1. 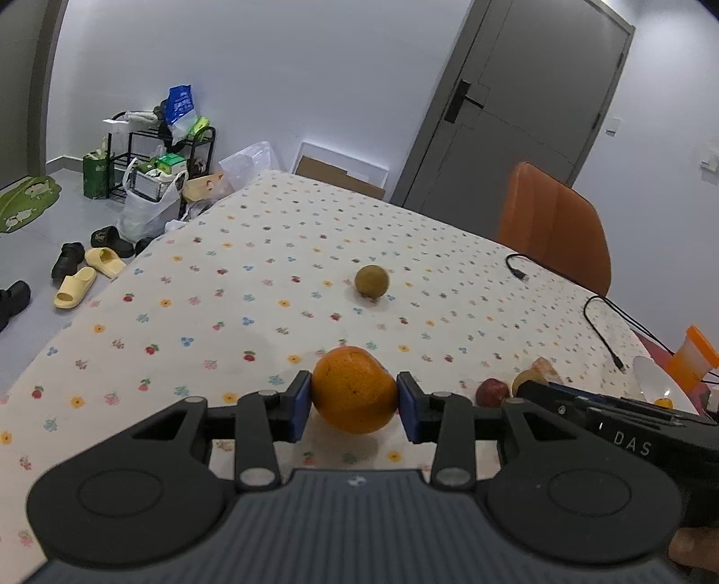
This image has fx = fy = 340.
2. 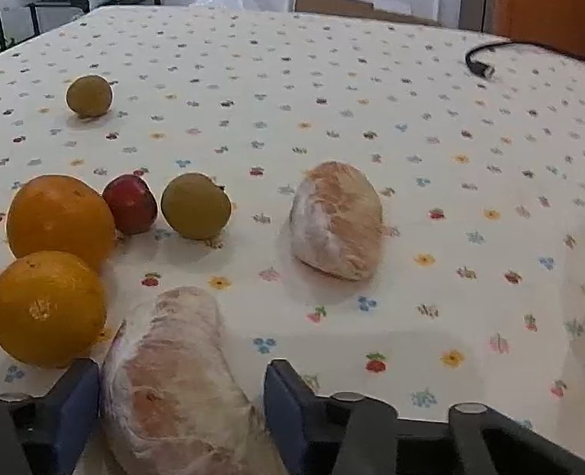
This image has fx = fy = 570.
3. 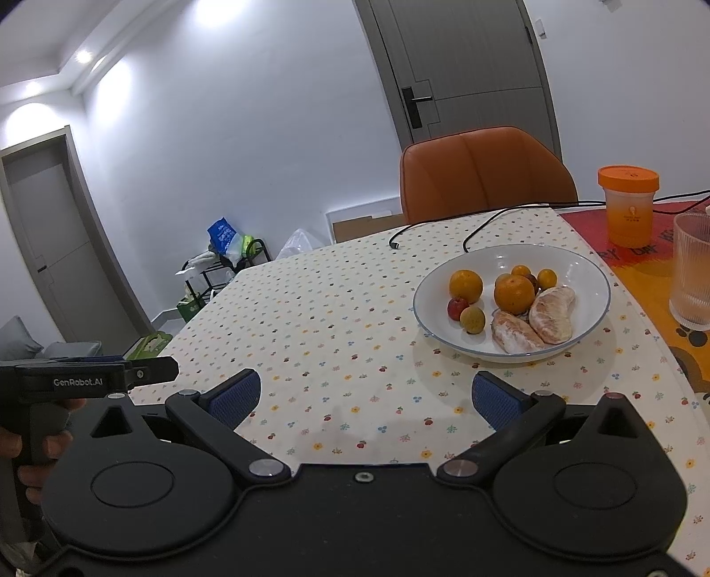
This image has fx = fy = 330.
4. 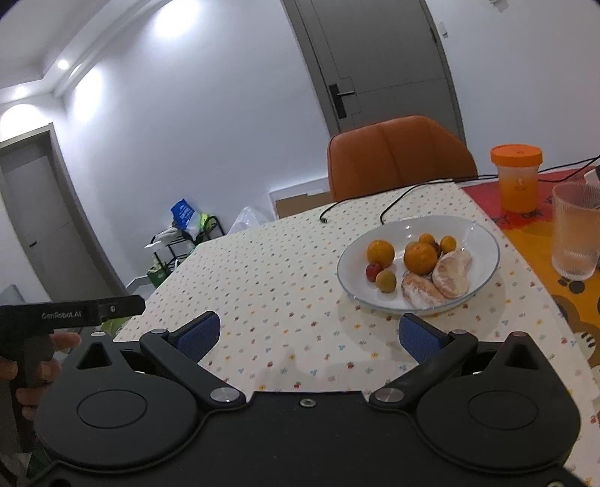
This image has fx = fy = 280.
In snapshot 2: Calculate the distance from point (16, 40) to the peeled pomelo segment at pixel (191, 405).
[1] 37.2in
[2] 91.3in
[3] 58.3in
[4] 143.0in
2
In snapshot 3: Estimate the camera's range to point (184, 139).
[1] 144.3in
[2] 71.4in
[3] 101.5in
2
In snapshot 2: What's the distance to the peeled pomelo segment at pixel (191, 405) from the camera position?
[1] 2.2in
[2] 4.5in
2
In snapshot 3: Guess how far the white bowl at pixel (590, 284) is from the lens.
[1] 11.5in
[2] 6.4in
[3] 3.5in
1
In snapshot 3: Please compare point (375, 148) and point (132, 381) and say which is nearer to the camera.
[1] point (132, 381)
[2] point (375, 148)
1
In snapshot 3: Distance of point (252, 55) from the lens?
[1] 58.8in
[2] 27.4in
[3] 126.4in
1
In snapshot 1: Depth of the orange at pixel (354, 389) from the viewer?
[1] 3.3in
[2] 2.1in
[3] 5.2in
3
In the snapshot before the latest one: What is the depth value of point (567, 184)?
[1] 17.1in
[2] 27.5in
2
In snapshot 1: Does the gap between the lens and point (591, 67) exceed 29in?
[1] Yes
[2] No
1
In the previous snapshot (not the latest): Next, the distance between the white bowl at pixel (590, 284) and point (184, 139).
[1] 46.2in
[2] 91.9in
2
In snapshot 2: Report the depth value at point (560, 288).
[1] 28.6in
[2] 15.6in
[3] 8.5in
3
